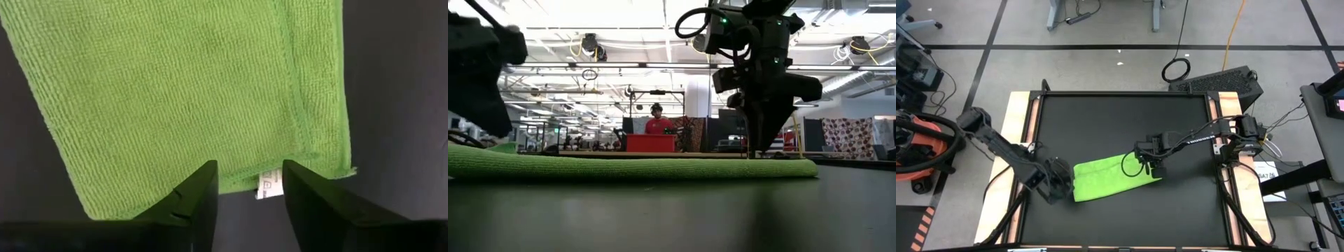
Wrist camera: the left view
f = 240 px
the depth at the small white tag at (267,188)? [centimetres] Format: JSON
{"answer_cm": 15}
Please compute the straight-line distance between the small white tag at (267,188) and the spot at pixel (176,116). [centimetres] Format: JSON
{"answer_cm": 7}
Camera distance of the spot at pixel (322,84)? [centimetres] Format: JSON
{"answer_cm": 14}
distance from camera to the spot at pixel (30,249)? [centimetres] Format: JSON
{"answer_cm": 4}
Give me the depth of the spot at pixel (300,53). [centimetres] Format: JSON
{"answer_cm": 14}
